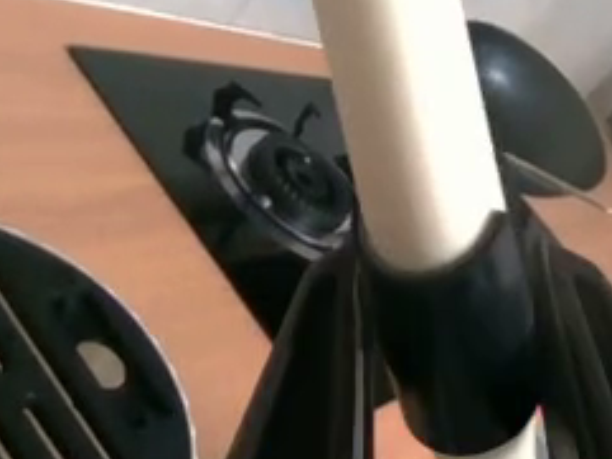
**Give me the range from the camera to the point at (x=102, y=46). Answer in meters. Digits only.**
0.762

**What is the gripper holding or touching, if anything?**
A pale cylinder with a black band

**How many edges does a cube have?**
A cube has twelve edges.

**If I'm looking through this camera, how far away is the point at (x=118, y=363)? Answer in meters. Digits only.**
0.257

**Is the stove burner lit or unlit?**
The burner looks unlit, with no flame showing.

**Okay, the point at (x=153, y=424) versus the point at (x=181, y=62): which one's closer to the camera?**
point at (x=153, y=424)

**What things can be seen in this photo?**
There is a black stove with a burner, a pale cylindrical object, a dark rounded pan-like object, a black piece with slots and a hole, and a wood-coloured counter.

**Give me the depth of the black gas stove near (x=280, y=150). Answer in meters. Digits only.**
0.720

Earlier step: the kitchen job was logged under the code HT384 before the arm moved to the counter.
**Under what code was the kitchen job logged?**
HT384

